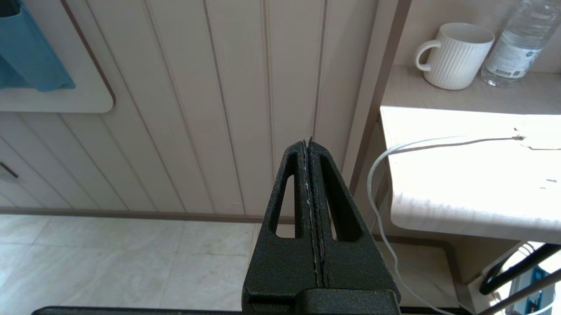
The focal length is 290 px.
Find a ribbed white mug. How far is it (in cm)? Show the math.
Pixel: (462, 43)
Opposite edges: (434, 85), (466, 23)
Span in the image = √((466 − 434)² + (85 − 23)²) = 70 px
Real span ≈ 12.6 cm
Depth = focal length × real span ÷ span in the image = 290 × 12.6 ÷ 70 = 52.2 cm
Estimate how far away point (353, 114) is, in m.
0.757
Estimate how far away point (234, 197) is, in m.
1.081
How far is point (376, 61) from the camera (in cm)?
49.2
